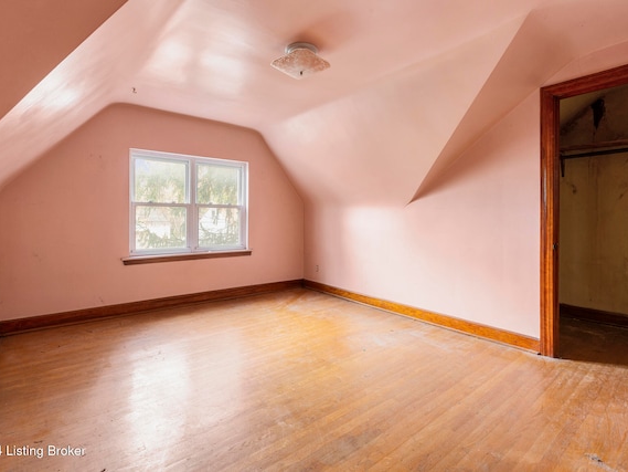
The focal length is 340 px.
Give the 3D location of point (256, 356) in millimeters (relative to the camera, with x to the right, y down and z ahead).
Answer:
(-469, 986, 2753)

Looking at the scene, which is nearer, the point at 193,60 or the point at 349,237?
the point at 193,60

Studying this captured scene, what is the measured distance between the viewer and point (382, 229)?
13.7ft

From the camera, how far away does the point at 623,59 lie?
7.66 ft

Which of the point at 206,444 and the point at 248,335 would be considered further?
the point at 248,335

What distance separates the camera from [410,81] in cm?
280

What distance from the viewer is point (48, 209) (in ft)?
11.2

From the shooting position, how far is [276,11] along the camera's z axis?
1.98m

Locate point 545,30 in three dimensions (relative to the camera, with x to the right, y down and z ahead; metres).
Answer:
(1.49, -1.32, 2.16)

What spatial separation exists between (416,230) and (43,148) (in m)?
3.69

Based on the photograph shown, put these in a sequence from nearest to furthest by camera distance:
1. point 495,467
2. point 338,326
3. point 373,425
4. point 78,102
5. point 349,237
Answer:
point 495,467, point 373,425, point 78,102, point 338,326, point 349,237

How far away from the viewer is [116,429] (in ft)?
5.89

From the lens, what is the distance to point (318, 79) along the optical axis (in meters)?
2.95

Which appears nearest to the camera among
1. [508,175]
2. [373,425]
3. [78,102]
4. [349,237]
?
[373,425]

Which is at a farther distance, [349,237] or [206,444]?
[349,237]

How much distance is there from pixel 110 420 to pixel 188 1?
2.37 m

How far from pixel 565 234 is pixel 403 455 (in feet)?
11.6

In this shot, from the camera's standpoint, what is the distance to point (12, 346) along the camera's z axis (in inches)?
114

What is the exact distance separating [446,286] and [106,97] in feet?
12.5

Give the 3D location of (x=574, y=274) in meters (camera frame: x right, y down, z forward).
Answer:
(2.97, 0.44, 3.82)

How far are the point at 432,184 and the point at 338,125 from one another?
1186 millimetres

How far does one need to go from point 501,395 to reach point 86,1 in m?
2.87

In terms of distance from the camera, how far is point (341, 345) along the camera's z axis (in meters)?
3.00
